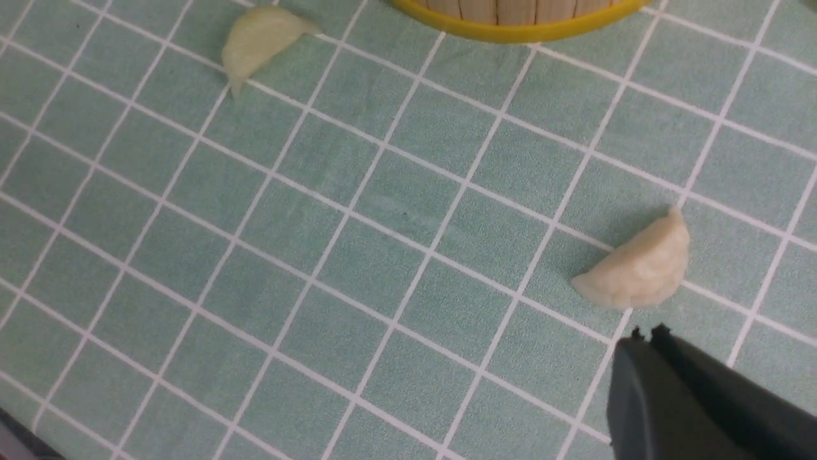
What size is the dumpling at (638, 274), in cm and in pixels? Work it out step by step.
True span: about 4.8 cm
Endpoints: (598, 304), (689, 238)
Span in the image = sqrt((689 - 598)^2 + (304 - 238)^2) = 112 px
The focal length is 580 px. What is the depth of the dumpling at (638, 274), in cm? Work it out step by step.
Depth = focal length * true span / span in the image = 580 * 4.8 / 112 = 24.9 cm
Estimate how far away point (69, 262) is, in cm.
30.9
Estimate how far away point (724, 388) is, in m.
0.091
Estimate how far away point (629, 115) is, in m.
0.283
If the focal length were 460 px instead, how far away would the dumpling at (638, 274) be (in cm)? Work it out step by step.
Depth = focal length * true span / span in the image = 460 * 4.8 / 112 = 19.7 cm
